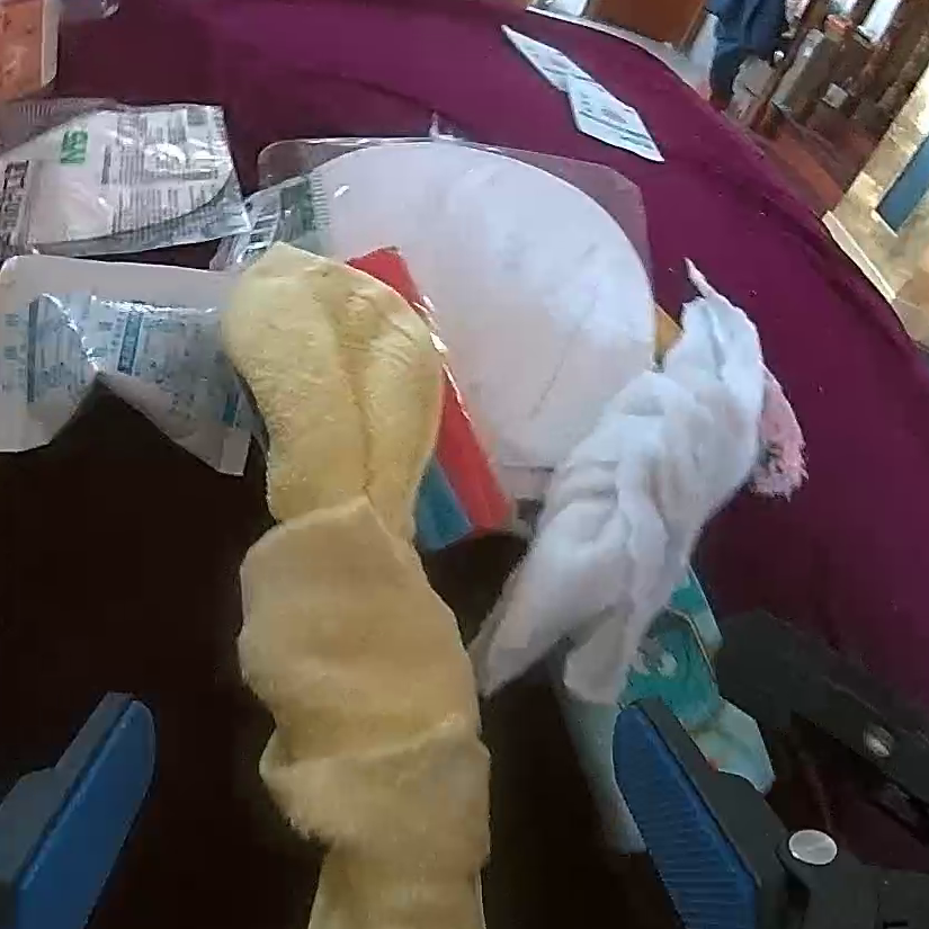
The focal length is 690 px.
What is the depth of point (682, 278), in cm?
33.7
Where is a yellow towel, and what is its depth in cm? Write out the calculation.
Location: (353, 653)
Edges: (276, 728), (476, 709)
Size in pixels = √((476 − 276)² + (728 − 709)²) = 201 px
True size ≈ 4.2 cm
Depth = focal length × true size / size in pixels = 690 × 4.2 / 201 = 14.4 cm
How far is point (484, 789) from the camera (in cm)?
13.5
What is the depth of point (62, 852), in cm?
7.4
